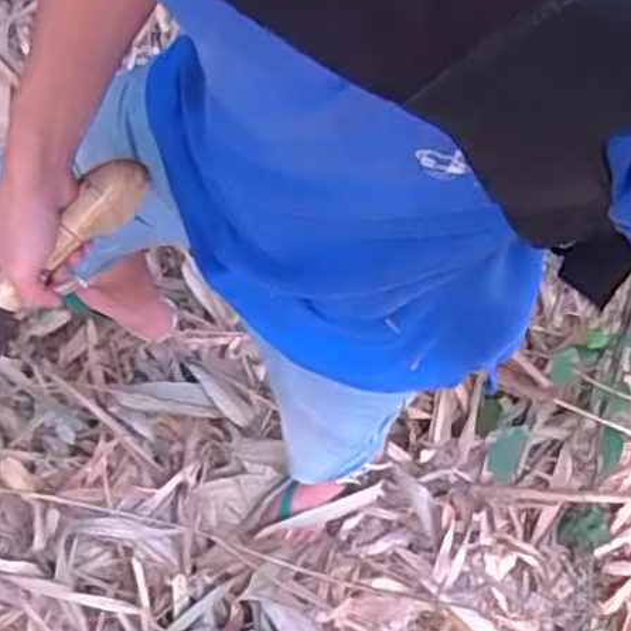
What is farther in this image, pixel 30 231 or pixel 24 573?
pixel 24 573

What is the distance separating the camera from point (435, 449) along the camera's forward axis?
4.630ft

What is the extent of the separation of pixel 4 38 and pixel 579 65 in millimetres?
1273

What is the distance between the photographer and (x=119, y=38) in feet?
1.803

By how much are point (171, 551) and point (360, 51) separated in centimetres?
124.7

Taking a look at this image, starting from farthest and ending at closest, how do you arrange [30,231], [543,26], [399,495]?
[399,495], [30,231], [543,26]

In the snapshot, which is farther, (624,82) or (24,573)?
(24,573)

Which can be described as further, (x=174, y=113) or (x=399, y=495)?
(x=399, y=495)

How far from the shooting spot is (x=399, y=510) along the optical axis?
4.658ft

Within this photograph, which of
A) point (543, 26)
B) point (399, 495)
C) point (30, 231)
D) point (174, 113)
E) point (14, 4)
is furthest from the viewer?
point (399, 495)

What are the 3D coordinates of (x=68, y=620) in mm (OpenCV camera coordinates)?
(-415, 513, 1360)

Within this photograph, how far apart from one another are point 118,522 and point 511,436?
25.54 inches

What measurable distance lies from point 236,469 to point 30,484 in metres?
0.347

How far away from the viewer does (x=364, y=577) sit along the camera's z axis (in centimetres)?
138.6

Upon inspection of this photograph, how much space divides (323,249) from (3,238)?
25.8cm

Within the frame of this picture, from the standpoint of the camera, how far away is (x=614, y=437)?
1.296 meters

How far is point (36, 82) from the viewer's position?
1.824ft

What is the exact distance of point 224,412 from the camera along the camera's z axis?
1364 millimetres

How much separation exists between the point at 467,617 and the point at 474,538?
0.437ft

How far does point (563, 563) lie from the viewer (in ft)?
4.996

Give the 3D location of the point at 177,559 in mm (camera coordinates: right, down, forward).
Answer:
(-230, 406, 1358)

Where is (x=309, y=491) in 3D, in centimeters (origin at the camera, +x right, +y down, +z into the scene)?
(-1.2, 30.4, 142.2)

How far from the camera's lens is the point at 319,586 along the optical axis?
1415 mm
